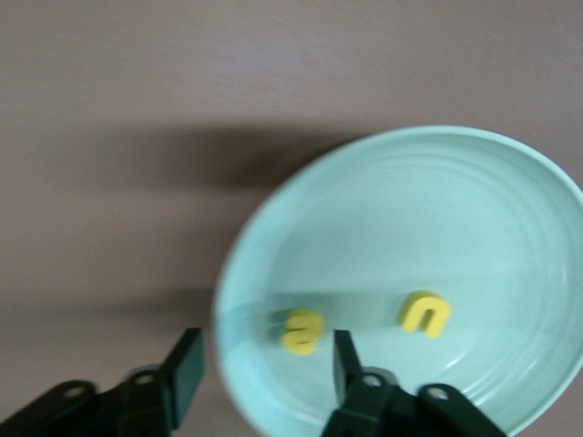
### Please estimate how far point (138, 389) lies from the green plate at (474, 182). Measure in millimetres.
around 173 millimeters

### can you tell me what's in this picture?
a pale aqua plate with two small yellow letter-shaped pieces on it sits on a brownish surface, with black gripper fingers at the bottom edge.

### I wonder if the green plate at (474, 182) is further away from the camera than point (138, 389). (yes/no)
yes

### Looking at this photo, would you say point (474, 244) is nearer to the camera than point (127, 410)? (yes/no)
no

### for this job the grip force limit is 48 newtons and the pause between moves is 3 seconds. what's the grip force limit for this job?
the grip force limit is 48 newtons.

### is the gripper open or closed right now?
it's open

